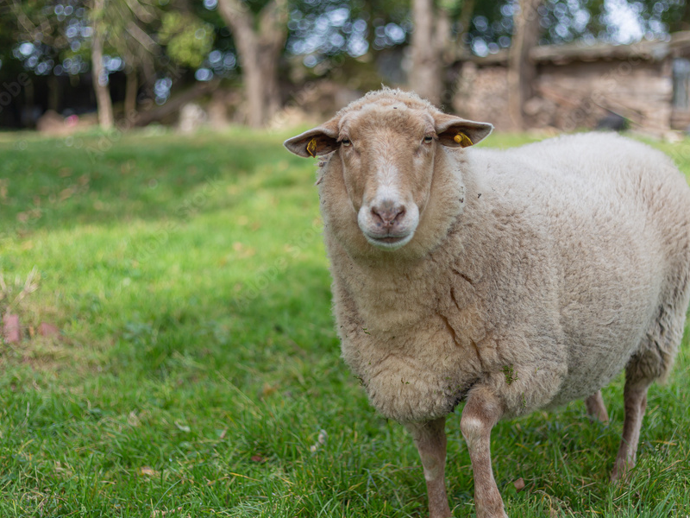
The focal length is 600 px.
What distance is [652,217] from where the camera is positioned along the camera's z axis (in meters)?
2.96

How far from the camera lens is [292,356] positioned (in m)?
4.40

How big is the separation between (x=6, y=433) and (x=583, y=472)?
285 centimetres

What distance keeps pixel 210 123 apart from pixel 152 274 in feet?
57.3

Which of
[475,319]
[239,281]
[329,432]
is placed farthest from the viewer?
[239,281]

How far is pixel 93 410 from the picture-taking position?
3.43 m

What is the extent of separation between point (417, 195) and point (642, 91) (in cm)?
1609

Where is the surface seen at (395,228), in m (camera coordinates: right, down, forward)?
(0.17, -0.10, 2.03)

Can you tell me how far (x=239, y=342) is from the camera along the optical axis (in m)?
4.46

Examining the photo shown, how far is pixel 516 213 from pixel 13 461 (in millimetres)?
2585

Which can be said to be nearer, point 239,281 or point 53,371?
point 53,371

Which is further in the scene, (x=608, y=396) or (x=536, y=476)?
(x=608, y=396)

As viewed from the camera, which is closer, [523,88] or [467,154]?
[467,154]

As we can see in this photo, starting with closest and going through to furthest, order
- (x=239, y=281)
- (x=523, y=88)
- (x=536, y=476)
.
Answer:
(x=536, y=476), (x=239, y=281), (x=523, y=88)

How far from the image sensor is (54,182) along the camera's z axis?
8.25 meters

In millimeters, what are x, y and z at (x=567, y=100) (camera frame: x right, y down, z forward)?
(6136, -4370, 16443)

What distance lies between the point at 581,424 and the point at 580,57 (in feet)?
50.7

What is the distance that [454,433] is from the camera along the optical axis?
3.25m

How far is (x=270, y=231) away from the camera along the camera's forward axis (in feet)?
23.5

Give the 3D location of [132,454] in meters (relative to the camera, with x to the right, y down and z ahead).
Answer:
(-1.08, 1.00, 3.10)

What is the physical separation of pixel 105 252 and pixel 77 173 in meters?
3.27

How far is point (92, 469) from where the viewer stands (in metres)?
2.98

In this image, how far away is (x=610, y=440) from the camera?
309 centimetres
